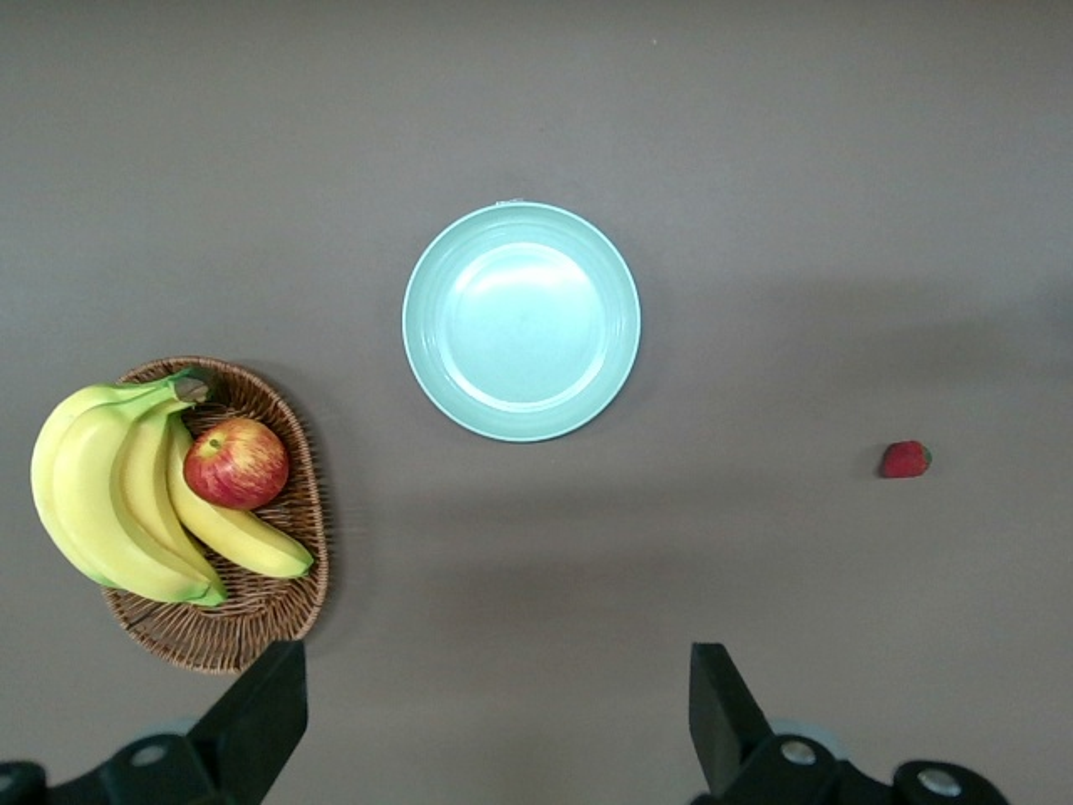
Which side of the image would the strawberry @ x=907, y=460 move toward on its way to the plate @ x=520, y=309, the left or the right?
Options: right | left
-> left
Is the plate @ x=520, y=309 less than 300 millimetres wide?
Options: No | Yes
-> Yes
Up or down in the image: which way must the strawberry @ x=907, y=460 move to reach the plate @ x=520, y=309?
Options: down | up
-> up
